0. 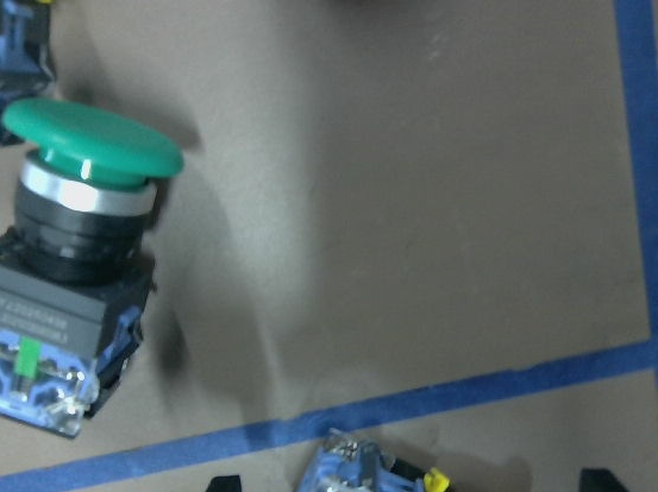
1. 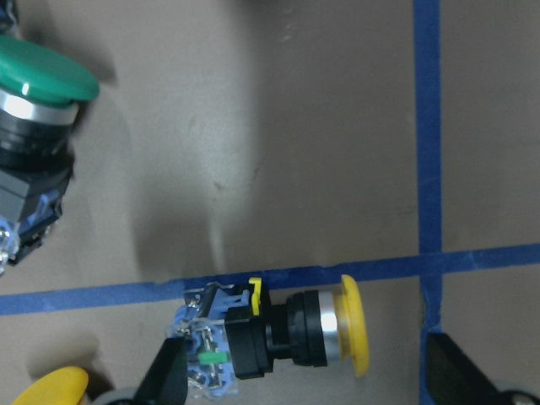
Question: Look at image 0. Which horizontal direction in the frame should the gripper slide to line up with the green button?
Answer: left

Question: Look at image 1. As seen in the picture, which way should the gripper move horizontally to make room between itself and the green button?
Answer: right

